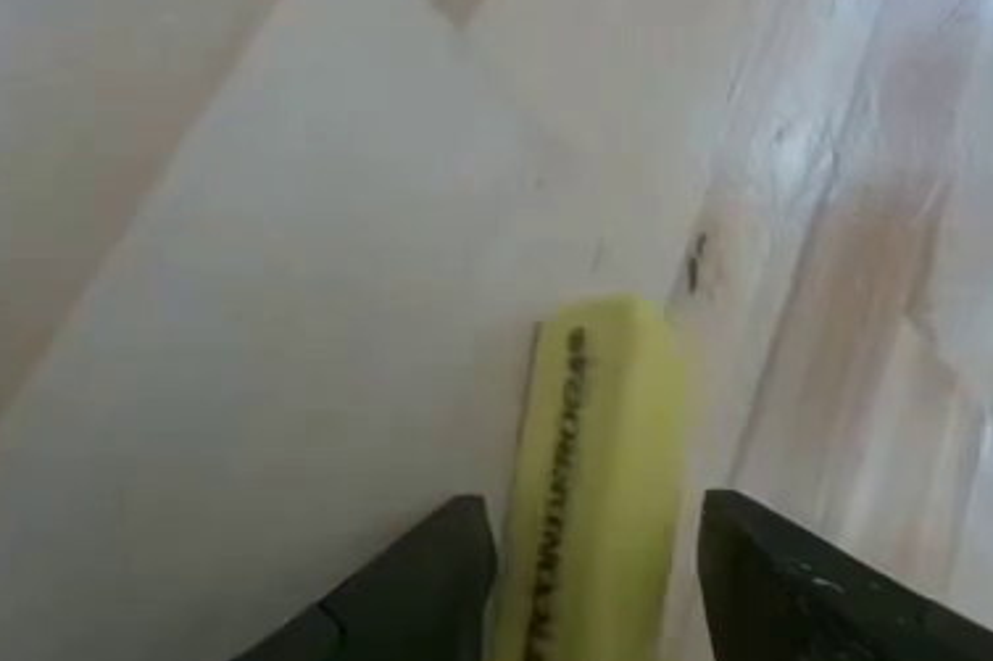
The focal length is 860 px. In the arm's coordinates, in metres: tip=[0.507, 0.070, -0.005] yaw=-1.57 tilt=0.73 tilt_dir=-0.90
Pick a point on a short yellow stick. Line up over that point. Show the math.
Short yellow stick: at (588, 535)
Going straight down, the gripper lands at: (601, 530)
Offset right in the image ≈ -0.004 m
Offset up in the image ≈ 0.000 m
Image right, in the arm's axes = (cos(yaw), sin(yaw)) = (cos(-1.57), sin(-1.57)) = (0.001, -1.000)
Image up, in the arm's axes = (-sin(yaw), cos(yaw)) = (1.000, 0.001)
Move = offset right · image right + offset up · image up = -0.004 · (0.001, -1.000) + 0.000 · (1.000, 0.001) = (0.000, 0.004) m
New position = tip + move = (0.507, 0.070) + (0.000, 0.004) = (0.507, 0.074) m
Length of the move = √(0.000² + 0.004²) = 0.004 m
Lined up already (within 0.02 m)? 0.004 < 0.02, so yes
